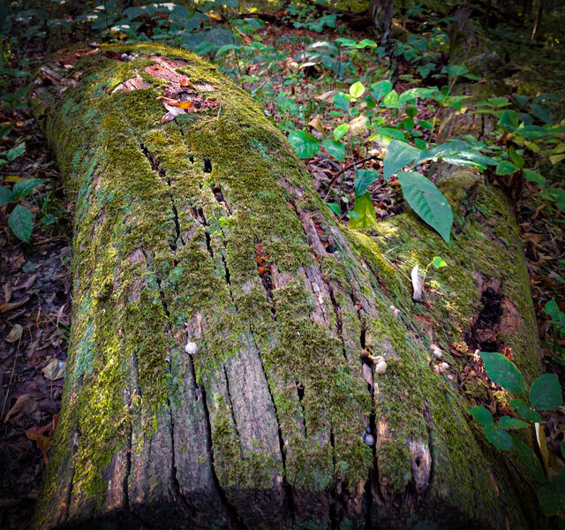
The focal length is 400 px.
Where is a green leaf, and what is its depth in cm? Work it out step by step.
Location: (427, 201)
Edges: (403, 172), (450, 231)
Apparent size = sqrt((450 - 403)^2 + (231 - 172)^2) = 75 px
True size ≈ 11.0 cm
Depth = focal length * true size / apparent size = 400 * 11.0 / 75 = 58.7 cm
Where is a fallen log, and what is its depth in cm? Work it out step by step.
Location: (263, 324)
Edges: (37, 116), (538, 526)
Apparent size = sqrt((538 - 37)^2 + (526 - 116)^2) = 647 px
True size ≈ 73.5 cm
Depth = focal length * true size / apparent size = 400 * 73.5 / 647 = 45.4 cm
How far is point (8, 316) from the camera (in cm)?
72.5
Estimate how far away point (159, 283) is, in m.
0.46
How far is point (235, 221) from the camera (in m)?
0.51
